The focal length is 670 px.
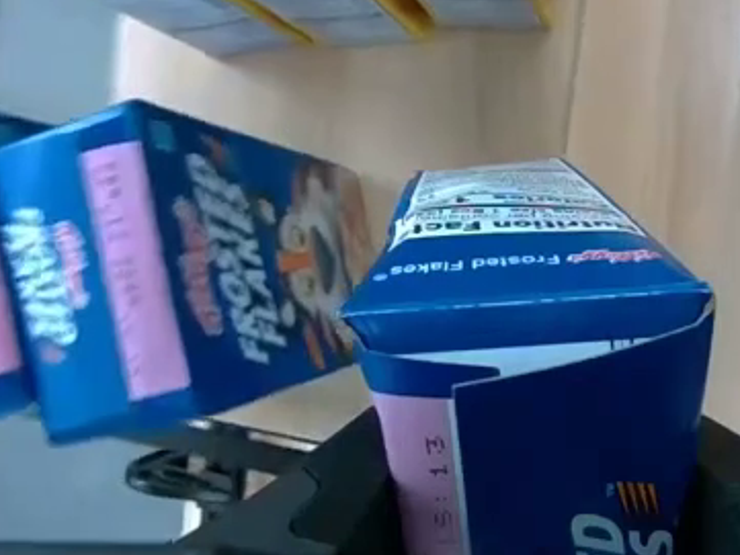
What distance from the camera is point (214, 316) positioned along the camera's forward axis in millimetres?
161

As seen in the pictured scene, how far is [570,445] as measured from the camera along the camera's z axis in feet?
0.220

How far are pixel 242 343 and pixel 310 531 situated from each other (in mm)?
111

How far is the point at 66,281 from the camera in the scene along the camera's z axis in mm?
156

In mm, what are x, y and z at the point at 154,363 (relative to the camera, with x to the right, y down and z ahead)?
(-45, 19, 149)

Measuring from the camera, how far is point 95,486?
167.6cm

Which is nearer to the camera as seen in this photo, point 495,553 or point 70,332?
point 495,553

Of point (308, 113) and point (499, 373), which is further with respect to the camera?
point (308, 113)

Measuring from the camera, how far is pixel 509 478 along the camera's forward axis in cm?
6.9

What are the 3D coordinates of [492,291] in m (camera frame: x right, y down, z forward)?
(0.013, 0.002, 0.069)

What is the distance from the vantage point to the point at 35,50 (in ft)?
5.452

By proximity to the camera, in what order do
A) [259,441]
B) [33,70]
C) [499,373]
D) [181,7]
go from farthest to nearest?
[33,70]
[259,441]
[181,7]
[499,373]

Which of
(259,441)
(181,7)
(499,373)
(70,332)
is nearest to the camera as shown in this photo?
(499,373)

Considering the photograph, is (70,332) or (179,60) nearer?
(70,332)

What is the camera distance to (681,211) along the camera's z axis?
348 millimetres

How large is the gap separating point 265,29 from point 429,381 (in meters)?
0.215

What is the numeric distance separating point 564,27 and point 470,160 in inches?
2.27

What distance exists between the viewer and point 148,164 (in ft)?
0.495

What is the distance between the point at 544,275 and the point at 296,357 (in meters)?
0.128

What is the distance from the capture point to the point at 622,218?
8.6cm

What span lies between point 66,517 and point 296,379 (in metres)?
1.768

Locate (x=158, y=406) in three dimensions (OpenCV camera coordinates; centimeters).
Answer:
(-4.4, 2.8, 15.0)

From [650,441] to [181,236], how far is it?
11.7cm
